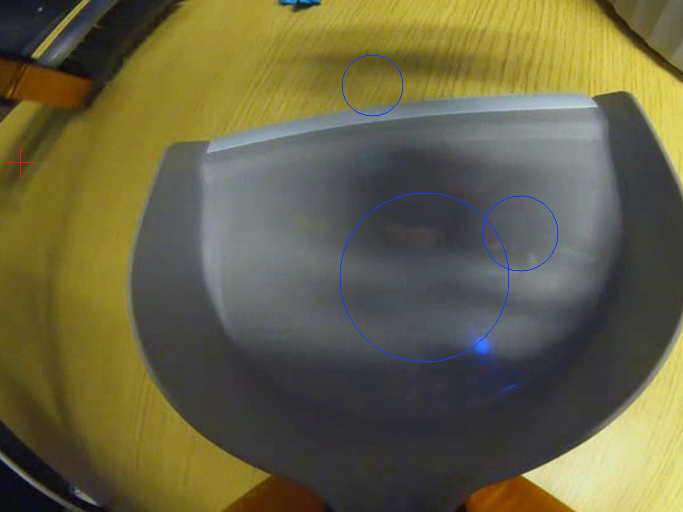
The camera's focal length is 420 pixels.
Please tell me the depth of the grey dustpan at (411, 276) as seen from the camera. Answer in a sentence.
The depth of the grey dustpan at (411, 276) is 157 mm.

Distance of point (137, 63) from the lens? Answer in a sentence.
The estimated depth of point (137, 63) from the camera is 246 mm.

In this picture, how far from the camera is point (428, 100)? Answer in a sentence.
The range from the camera to point (428, 100) is 159 mm.

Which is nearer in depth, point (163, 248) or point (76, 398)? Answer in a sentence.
Of point (163, 248) and point (76, 398), nearest the camera position is point (163, 248).

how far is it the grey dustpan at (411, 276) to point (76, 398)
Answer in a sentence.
The straight-line distance between the grey dustpan at (411, 276) and point (76, 398) is 218 mm.

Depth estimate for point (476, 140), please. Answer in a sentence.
Point (476, 140) lies at roughly 156 mm from the camera.

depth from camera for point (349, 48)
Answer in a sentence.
Seen from the camera, point (349, 48) lies at a depth of 196 mm.

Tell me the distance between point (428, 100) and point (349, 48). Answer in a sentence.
The direct distance between point (428, 100) and point (349, 48) works out to 73 mm.

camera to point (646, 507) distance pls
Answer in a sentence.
The depth of point (646, 507) is 103 mm.

